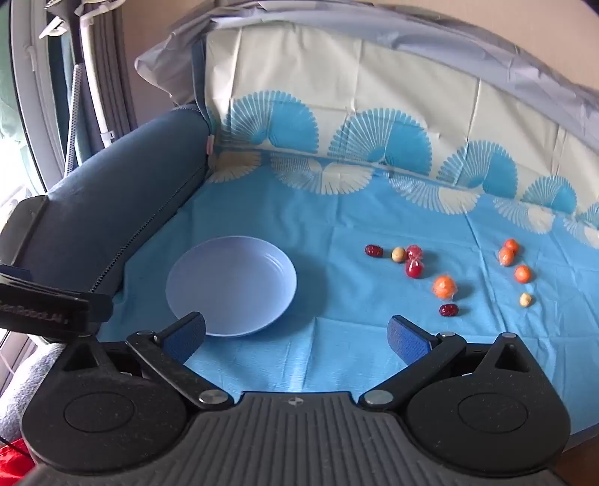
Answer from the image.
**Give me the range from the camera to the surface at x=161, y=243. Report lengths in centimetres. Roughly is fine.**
Approx. 49 centimetres

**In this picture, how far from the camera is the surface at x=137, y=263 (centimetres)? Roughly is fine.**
Approx. 43 centimetres

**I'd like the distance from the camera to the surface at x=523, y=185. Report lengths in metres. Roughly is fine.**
Approx. 0.61 metres

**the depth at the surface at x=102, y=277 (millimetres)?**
Approx. 365 millimetres

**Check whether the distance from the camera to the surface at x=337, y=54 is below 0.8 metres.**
Yes

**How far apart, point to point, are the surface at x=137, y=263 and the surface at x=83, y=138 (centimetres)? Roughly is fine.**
Approx. 64 centimetres

